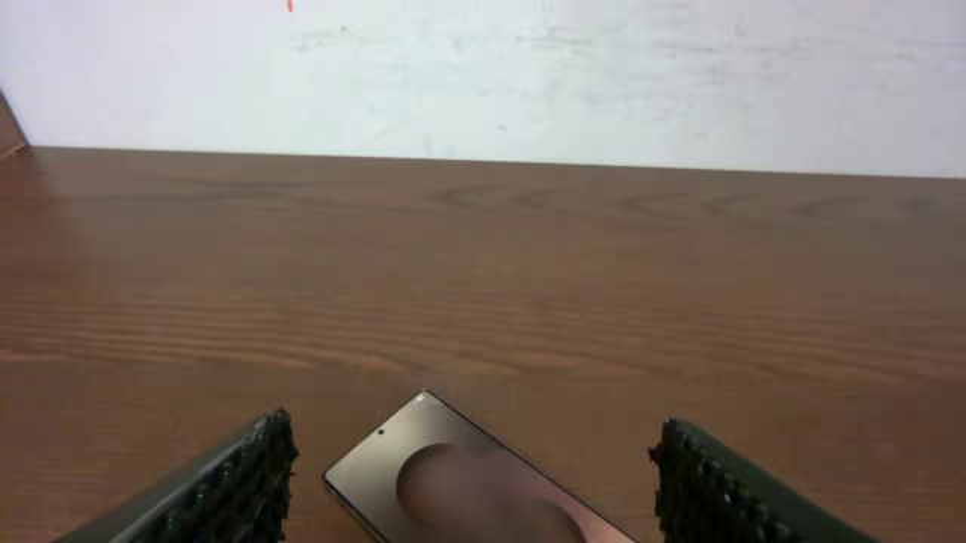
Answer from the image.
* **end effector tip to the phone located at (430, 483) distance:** 17.2 centimeters.
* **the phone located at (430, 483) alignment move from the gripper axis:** 2.8 centimeters left / 13.3 centimeters down.
